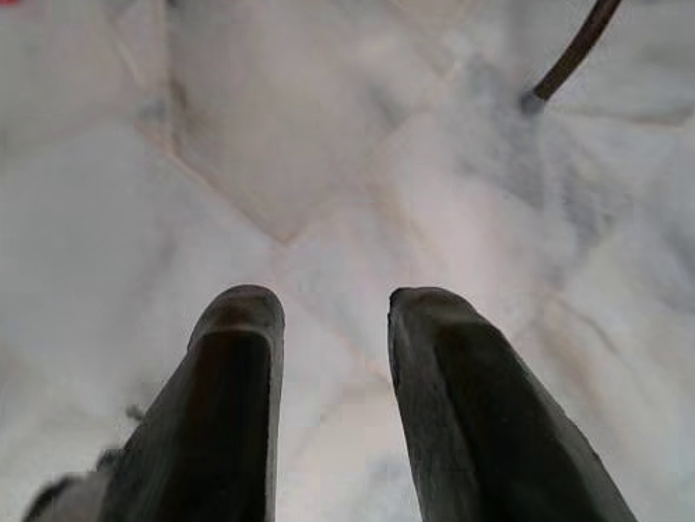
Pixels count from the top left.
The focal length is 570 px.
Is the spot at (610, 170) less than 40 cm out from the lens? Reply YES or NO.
NO
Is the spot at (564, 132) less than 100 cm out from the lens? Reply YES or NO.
YES
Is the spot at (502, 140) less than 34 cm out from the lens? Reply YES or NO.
NO
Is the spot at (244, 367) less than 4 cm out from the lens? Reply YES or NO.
NO
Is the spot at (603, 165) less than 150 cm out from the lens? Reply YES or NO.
YES
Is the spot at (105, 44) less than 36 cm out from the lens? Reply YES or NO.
NO
